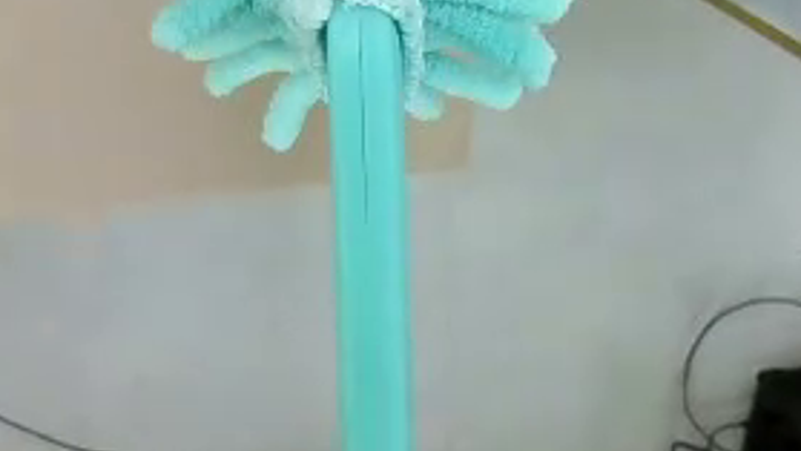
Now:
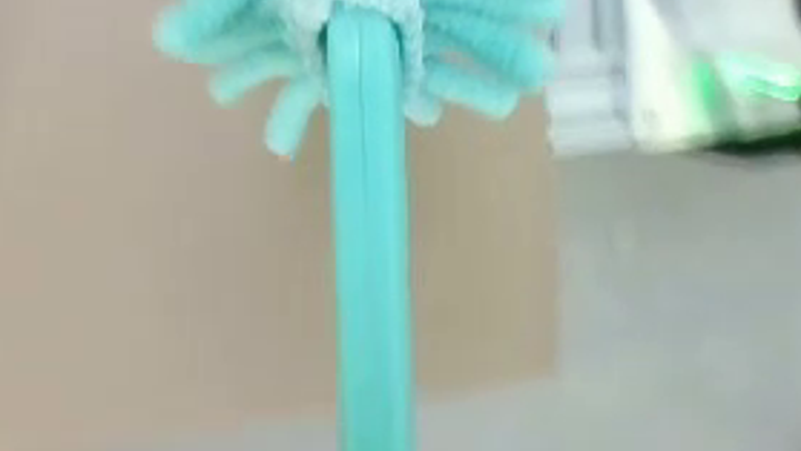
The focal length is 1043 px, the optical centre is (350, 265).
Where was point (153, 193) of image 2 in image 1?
out of view
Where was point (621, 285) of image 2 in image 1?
[525, 116]
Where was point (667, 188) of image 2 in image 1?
[579, 22]
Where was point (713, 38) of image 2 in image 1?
out of view
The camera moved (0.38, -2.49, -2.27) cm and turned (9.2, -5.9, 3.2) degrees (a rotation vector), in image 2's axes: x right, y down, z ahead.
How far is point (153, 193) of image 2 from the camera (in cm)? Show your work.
Same point in image 1: out of view, so can't triangulate
Depth ≈ 49.7 cm
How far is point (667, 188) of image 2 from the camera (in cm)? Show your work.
Same point in image 1: (579, 22)
Lens distortion: too large to triangulate
Depth ≈ 141.9 cm
